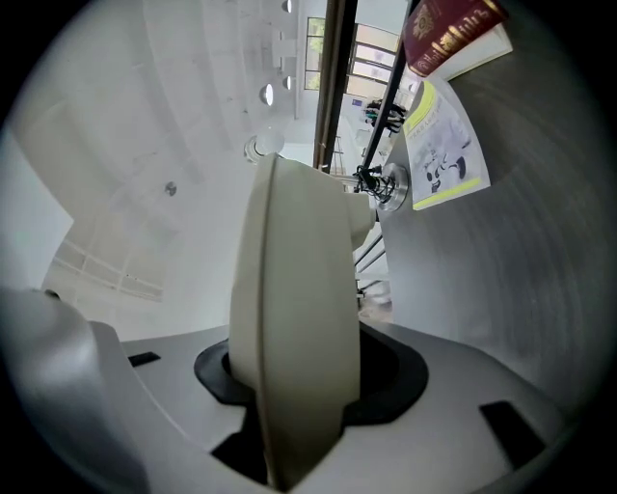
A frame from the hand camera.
(1) which one closer to camera, the point at (228, 197) or the point at (396, 176)?
Solution: The point at (396, 176).
(2) Is the point at (187, 200) less than 200 centimetres from the camera? Write 1 for yes and 0 for no.
Solution: 0
(3) Distance of the point at (396, 176) relative to the point at (176, 252)?
Solution: 324 centimetres.
